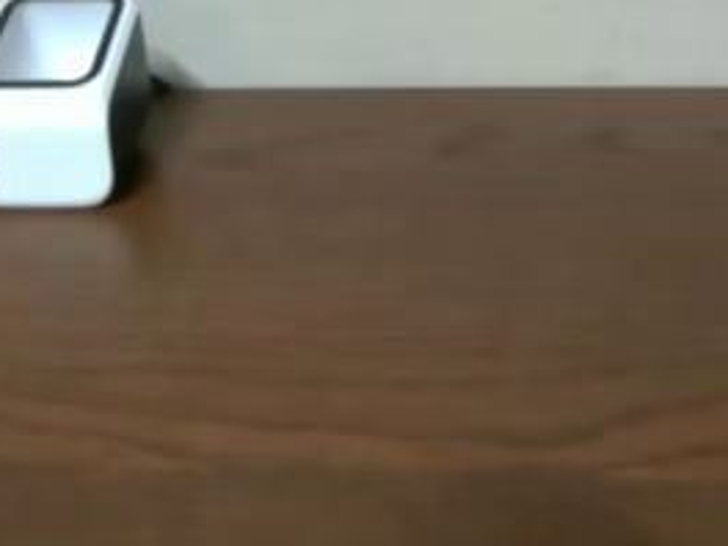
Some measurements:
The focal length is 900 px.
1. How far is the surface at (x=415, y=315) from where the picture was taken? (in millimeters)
394 mm.
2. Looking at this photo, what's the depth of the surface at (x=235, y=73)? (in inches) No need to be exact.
24 in.
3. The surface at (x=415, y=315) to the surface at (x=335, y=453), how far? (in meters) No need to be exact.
0.09 m.
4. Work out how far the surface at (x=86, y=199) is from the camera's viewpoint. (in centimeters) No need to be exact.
48 cm.
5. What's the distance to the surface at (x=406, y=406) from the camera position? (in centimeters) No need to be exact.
35 cm.
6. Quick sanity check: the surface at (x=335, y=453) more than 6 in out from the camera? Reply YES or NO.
YES.
